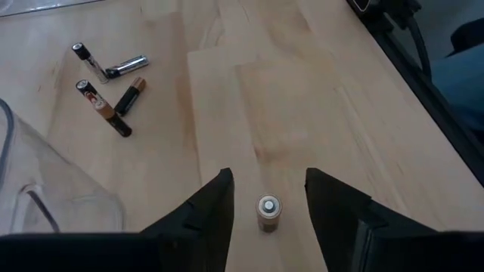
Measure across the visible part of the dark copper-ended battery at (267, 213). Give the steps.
Real size: about 1.2 cm
Endpoints: (257, 213), (280, 213)
Size in pixels = 280 - 257 = 23 px
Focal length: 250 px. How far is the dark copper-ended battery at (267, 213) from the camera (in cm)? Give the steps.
Depth = focal length * real size / size in pixels = 250 * 1.2 / 23 = 13.0 cm
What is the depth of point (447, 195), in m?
0.172
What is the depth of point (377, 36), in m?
0.249
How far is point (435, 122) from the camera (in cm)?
20.0
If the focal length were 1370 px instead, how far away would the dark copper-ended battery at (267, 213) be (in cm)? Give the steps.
Depth = focal length * real size / size in pixels = 1370 * 1.2 / 23 = 71.5 cm
